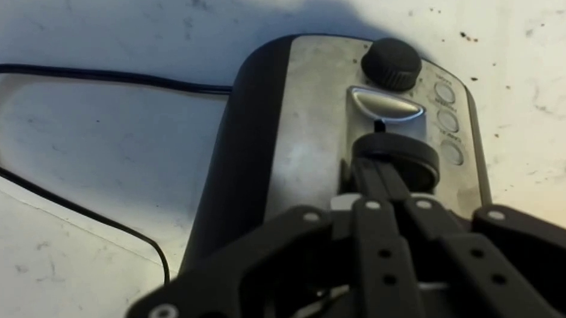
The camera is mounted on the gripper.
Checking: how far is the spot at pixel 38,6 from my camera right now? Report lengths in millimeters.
266 mm
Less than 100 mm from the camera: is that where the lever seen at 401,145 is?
no
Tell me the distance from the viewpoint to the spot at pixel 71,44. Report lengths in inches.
11.2 in
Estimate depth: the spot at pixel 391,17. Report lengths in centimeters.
23.4 cm
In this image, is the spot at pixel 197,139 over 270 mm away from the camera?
yes
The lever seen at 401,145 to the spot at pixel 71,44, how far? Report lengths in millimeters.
223 mm
